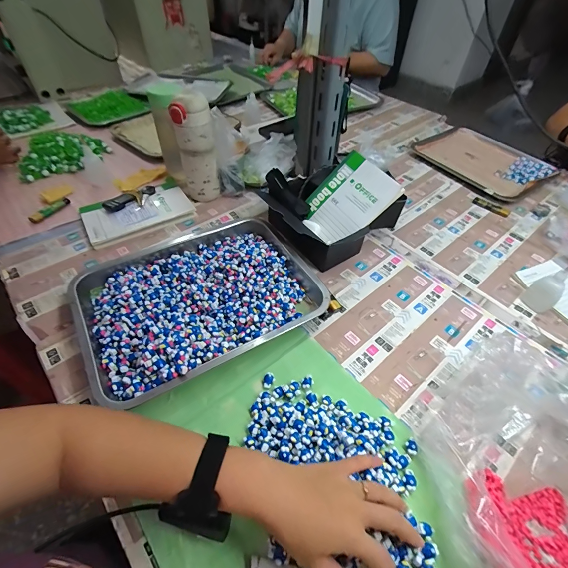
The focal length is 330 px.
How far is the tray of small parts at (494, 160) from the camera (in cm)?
89.2
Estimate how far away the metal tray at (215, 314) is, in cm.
52.4
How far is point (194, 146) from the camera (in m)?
0.64
